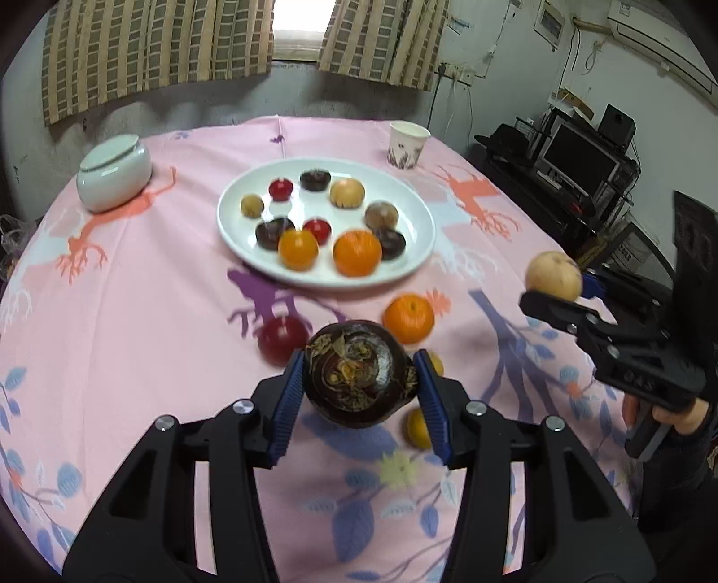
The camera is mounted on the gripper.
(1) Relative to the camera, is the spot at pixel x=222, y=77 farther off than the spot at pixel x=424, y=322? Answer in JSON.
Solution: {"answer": true}
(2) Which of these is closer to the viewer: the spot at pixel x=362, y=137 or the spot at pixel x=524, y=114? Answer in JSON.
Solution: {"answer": "spot at pixel x=362, y=137"}
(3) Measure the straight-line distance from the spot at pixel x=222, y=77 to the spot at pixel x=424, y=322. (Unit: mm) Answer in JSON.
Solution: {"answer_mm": 926}
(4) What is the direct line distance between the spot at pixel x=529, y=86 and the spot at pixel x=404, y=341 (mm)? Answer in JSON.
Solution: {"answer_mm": 1678}
